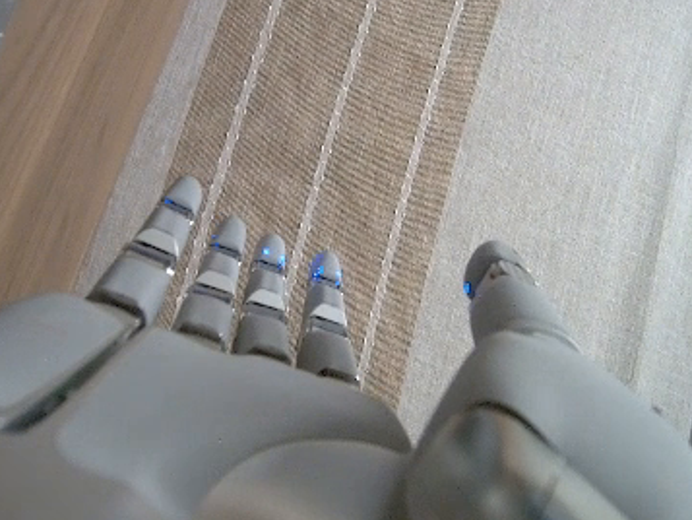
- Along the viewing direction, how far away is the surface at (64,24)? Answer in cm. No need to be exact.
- 26 centimeters.
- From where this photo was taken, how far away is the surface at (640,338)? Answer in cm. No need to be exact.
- 62 centimeters.
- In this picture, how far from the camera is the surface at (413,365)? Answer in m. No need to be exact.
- 0.53 meters.
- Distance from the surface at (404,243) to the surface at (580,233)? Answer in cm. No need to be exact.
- 26 centimeters.
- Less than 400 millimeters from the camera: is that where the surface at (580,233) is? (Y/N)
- N.
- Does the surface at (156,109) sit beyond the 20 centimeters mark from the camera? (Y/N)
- Y.
